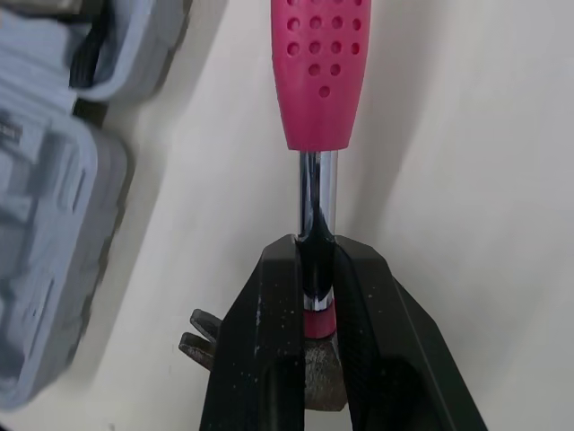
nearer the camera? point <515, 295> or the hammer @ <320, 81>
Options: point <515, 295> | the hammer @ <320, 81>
the hammer @ <320, 81>
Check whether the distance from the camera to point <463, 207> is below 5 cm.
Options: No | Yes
No
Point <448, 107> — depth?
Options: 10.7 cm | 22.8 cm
10.7 cm
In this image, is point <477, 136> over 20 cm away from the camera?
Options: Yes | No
No
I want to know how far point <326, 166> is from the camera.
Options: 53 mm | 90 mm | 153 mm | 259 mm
90 mm
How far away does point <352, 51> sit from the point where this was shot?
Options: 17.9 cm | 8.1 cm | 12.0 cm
8.1 cm
